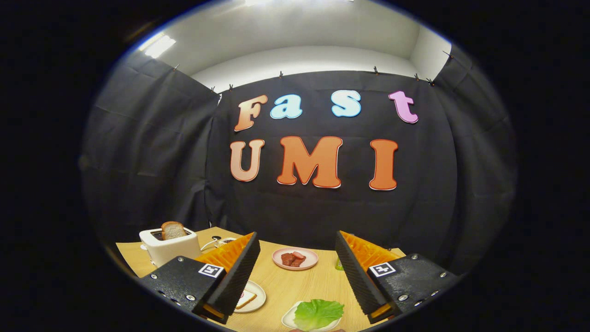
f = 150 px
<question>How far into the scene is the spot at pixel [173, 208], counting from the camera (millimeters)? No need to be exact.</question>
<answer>792 mm</answer>
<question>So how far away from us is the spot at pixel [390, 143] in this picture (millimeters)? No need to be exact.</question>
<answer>718 mm</answer>
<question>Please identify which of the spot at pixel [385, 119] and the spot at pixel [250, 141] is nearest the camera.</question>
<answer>The spot at pixel [385, 119]</answer>
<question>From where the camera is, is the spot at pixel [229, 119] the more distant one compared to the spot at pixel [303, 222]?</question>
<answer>Yep</answer>
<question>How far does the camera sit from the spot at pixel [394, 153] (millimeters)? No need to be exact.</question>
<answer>706 mm</answer>
